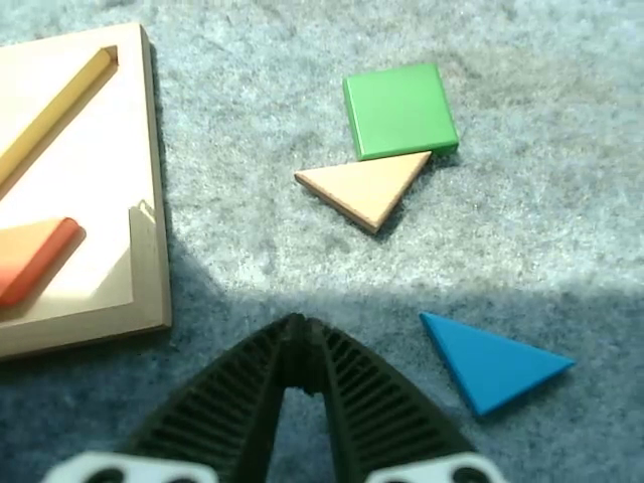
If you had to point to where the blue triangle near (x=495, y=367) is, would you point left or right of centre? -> right
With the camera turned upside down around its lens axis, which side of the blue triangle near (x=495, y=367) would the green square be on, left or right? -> right
